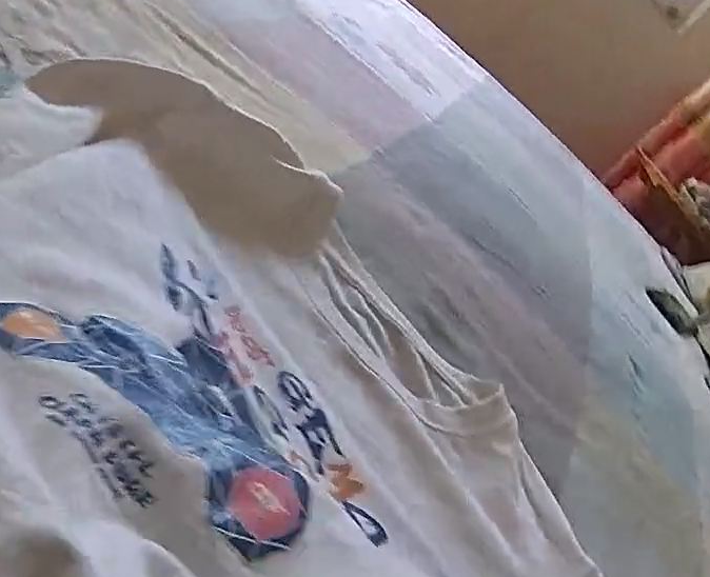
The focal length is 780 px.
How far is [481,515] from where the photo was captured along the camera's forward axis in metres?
0.381

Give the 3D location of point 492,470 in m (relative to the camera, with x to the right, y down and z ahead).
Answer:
(0.077, 0.096, 0.420)

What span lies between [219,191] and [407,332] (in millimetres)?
135

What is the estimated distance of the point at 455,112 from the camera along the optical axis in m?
1.017

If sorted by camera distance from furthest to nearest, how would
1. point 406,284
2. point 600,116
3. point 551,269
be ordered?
point 600,116 > point 551,269 > point 406,284

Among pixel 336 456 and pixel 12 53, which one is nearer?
pixel 336 456

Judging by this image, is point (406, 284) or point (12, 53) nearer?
point (12, 53)

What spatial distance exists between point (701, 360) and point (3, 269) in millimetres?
1124

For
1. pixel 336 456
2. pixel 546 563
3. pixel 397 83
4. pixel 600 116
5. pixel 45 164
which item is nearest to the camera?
pixel 45 164

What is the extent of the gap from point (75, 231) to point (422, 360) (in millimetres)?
253

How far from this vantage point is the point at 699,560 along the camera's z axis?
590 mm

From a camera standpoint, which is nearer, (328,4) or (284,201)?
(284,201)

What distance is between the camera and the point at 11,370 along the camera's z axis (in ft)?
0.545

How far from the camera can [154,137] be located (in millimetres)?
389

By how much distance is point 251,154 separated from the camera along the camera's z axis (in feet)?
1.426

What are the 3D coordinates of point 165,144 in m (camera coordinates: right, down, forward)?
(-0.094, -0.077, 0.397)

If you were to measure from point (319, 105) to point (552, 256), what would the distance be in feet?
1.000

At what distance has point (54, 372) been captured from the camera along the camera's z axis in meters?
0.177

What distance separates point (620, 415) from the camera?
2.137ft

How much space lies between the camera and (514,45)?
8.101ft

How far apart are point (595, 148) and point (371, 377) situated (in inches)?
90.72

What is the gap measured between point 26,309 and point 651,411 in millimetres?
666

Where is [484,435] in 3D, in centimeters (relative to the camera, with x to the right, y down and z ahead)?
(7.4, 7.9, 43.4)
